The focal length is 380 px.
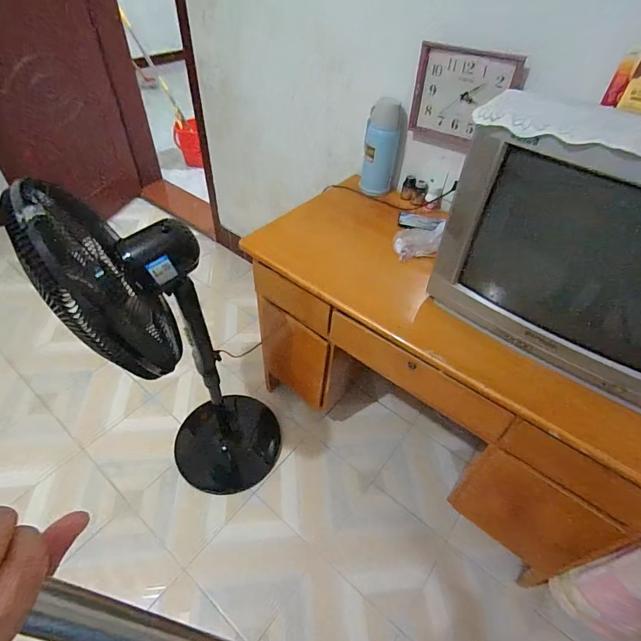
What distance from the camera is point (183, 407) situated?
1561 millimetres

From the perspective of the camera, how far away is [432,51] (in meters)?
1.083

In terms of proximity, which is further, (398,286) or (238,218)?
(238,218)

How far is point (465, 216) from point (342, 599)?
1.143m

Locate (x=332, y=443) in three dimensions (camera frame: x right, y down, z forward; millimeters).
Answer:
(49, 486, 1513)

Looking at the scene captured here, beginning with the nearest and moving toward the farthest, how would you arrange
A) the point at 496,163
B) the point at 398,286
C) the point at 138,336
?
the point at 496,163, the point at 138,336, the point at 398,286

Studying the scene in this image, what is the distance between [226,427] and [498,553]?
3.449 feet

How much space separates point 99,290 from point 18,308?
153.9 cm

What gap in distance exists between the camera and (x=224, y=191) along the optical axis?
6.840 feet

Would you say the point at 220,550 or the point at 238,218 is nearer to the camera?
the point at 220,550

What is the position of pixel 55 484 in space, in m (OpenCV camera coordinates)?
(-0.919, 0.568, 1.336)

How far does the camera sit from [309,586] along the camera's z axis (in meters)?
1.177

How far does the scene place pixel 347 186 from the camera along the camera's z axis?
4.629ft

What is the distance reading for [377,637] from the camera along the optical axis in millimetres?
1111

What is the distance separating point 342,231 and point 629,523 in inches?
45.05

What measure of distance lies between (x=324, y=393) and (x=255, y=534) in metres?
0.520

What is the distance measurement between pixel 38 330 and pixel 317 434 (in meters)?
1.376

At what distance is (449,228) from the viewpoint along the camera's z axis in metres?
0.849

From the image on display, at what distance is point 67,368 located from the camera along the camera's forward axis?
167.2cm

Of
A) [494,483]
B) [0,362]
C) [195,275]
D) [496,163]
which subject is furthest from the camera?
[195,275]

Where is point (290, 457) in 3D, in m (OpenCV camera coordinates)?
(-0.115, 0.517, 1.449)

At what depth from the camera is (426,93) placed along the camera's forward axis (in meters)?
1.146

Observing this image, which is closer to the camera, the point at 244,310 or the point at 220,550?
the point at 220,550
